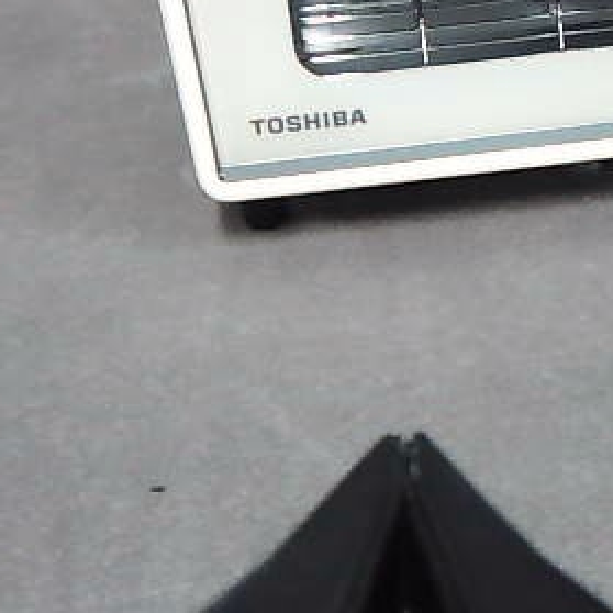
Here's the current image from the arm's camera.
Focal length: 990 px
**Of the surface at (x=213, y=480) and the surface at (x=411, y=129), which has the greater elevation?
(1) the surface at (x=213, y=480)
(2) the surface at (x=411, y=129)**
(2) the surface at (x=411, y=129)

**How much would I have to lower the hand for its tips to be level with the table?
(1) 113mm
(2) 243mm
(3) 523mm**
(1) 113mm

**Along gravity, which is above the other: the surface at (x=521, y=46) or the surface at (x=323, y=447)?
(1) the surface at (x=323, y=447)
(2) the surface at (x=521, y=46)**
(2) the surface at (x=521, y=46)

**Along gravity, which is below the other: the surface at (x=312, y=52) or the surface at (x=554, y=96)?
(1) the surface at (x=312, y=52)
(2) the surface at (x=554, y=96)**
(2) the surface at (x=554, y=96)

